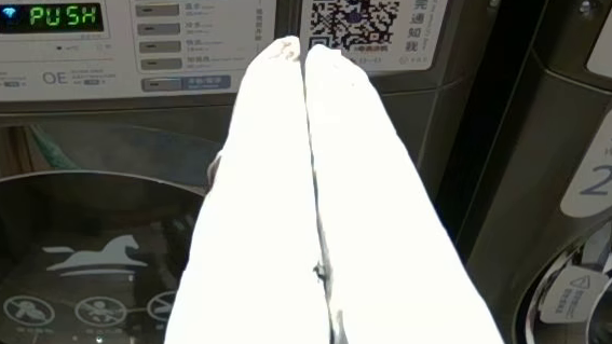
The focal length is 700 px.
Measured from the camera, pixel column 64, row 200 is 62.4 cm away.
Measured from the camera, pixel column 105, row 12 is 45.2 cm away.
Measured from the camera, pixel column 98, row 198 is 62.7 cm away.
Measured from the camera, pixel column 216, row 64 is 50.0 cm away.
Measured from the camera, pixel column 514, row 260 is 77.0 cm away.
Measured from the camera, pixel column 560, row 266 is 77.4 cm away.
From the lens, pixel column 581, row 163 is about 64.5 cm away.
